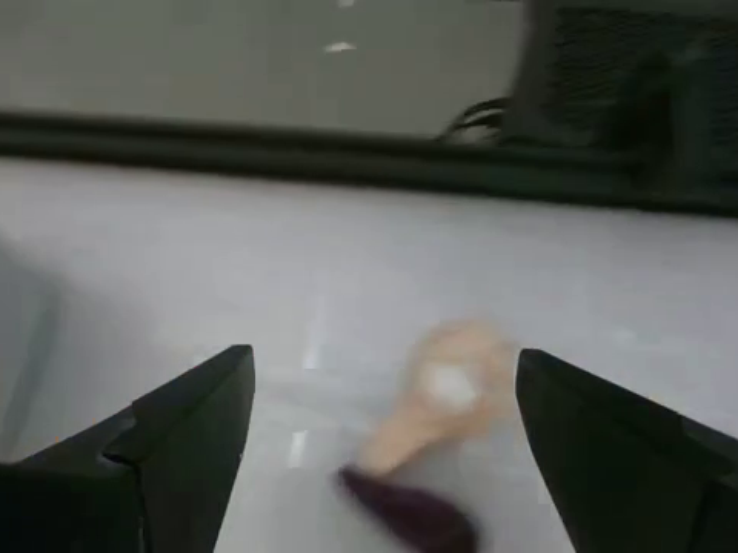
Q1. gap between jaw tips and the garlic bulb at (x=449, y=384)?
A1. 0.071m

